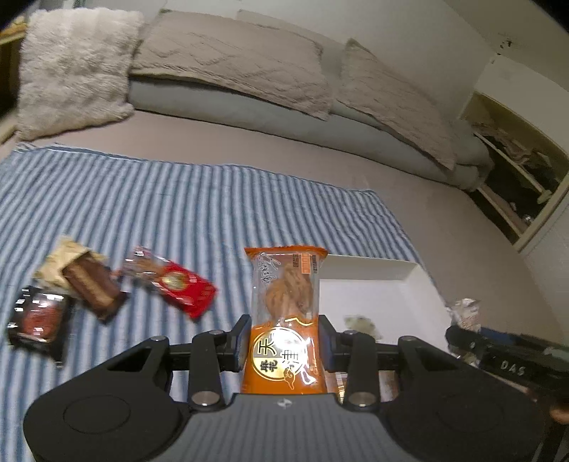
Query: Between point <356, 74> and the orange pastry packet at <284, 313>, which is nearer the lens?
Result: Looks like the orange pastry packet at <284, 313>.
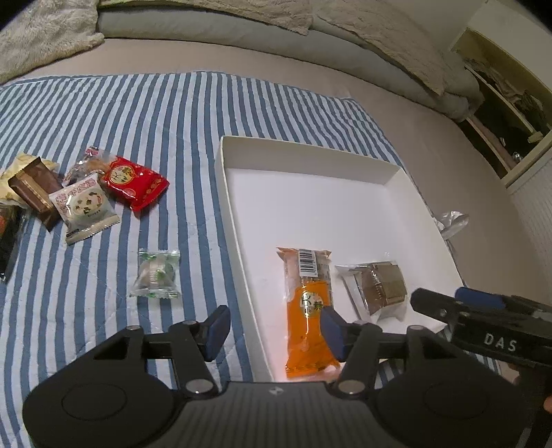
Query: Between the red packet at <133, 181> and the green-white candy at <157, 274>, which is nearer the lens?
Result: Looks like the green-white candy.
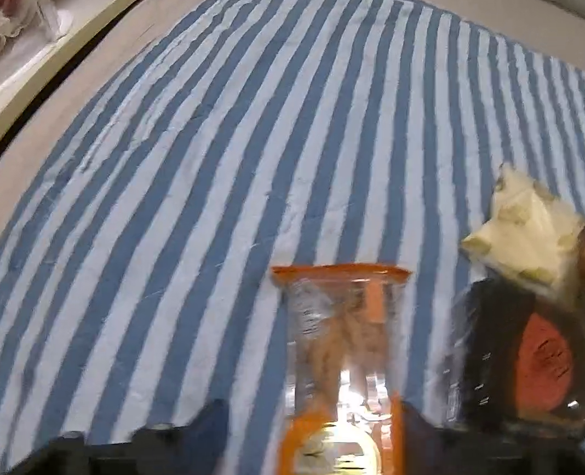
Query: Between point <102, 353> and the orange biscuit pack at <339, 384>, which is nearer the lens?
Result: Looks like the orange biscuit pack at <339, 384>.
